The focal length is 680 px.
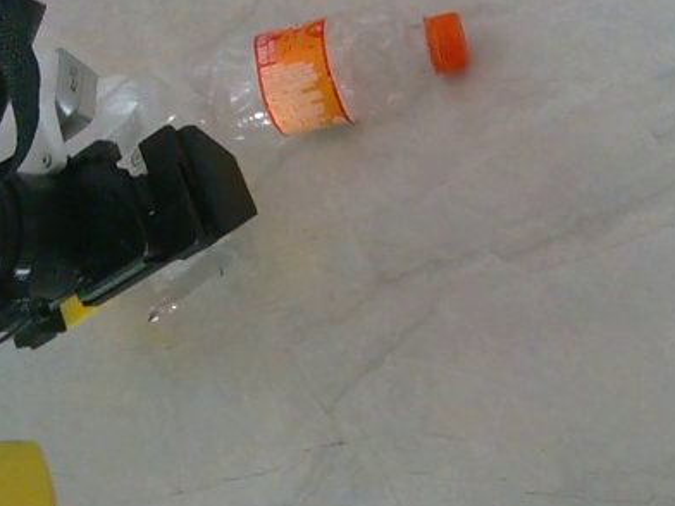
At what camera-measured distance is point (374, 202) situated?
1.203 feet

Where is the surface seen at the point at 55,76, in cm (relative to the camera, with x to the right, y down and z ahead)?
(-13.8, -8.7, 33.5)

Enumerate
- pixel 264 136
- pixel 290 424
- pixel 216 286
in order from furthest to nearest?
pixel 264 136, pixel 216 286, pixel 290 424

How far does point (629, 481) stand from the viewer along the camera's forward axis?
0.859ft

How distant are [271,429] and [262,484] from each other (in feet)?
0.086

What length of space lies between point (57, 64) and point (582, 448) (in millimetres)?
304

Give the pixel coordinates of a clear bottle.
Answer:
(383, 61)

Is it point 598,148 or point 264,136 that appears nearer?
point 598,148

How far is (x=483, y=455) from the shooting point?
292 millimetres

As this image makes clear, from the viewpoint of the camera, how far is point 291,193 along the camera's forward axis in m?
0.397

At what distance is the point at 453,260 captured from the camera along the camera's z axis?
0.332 meters

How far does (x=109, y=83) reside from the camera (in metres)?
0.494

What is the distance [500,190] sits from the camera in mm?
333

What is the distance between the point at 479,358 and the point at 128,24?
0.406 m

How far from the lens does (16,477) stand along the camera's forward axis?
0.295 ft

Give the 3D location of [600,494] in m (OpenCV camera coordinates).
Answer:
(0.104, 0.095, 0.265)

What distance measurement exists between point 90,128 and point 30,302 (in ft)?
0.540
